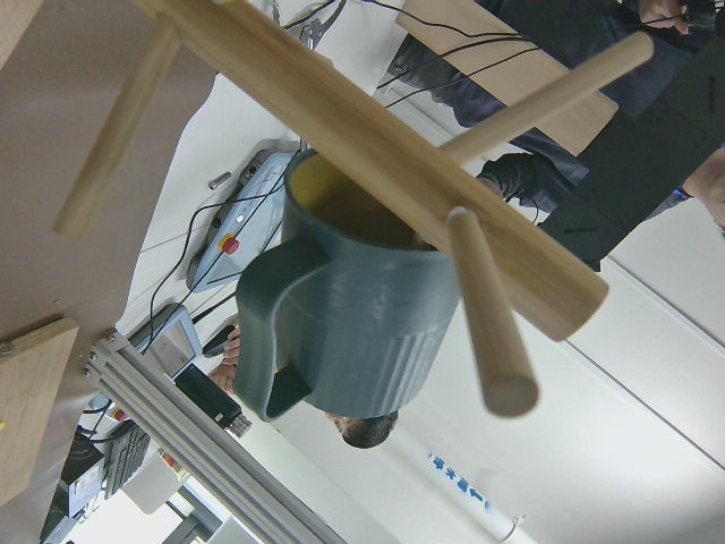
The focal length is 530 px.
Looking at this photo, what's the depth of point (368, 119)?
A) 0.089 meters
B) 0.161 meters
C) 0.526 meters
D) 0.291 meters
B)
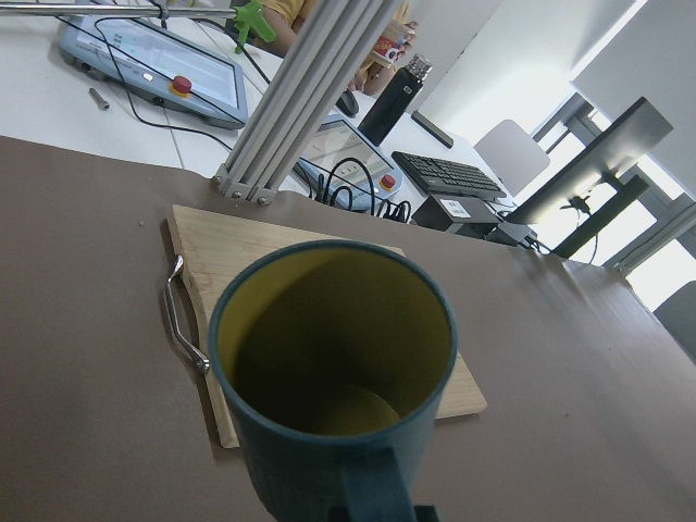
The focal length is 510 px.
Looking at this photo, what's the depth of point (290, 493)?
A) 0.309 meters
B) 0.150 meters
B)
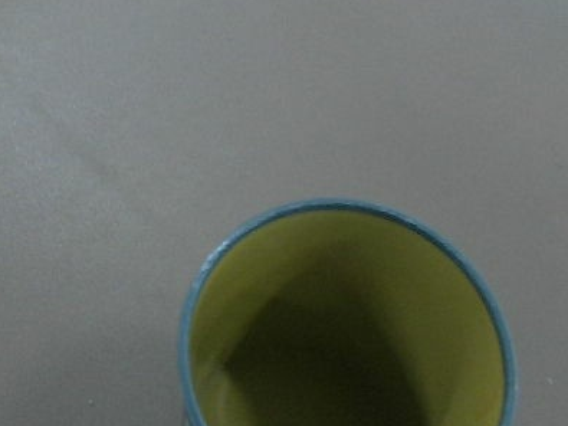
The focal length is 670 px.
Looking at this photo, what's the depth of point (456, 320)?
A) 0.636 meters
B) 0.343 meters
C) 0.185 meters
C)
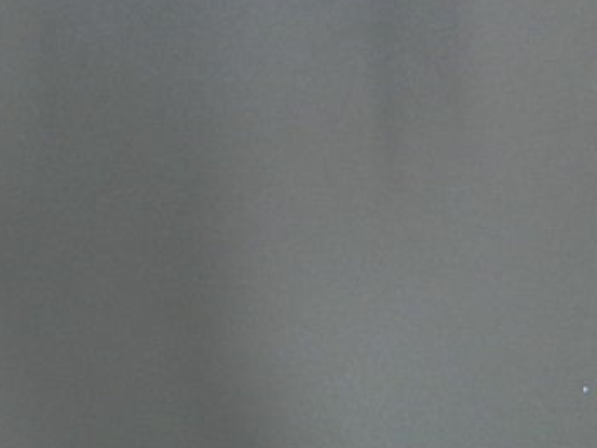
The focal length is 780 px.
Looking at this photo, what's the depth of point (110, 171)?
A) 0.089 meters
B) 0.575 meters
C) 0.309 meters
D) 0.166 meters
C)
